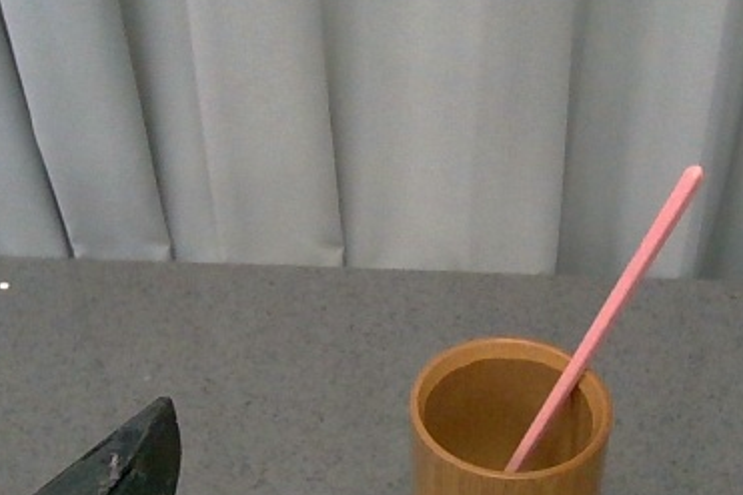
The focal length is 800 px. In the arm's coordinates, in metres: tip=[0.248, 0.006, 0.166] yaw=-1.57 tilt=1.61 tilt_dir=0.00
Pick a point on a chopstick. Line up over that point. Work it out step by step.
Chopstick: at (607, 311)
Where the gripper would land: below the image
Offset right in the image ≈ 0.062 m
Offset up in the image ≈ 0.194 m
Image right, in the arm's axes = (cos(yaw), sin(yaw)) = (cos(-1.57), sin(-1.57)) = (0.001, -1.000)
Image up, in the arm's axes = (-sin(yaw), cos(yaw)) = (1.000, 0.001)
Move = offset right · image right + offset up · image up = 0.062 · (0.001, -1.000) + 0.194 · (1.000, 0.001) = (0.194, -0.062) m
New position = tip + move = (0.248, 0.006) + (0.194, -0.062) = (0.442, -0.056) m
Distance to move = √(0.194² + (-0.062)²) = 0.204 m
Already lined up (within 0.02 m)? 0.204 ≥ 0.02, so no
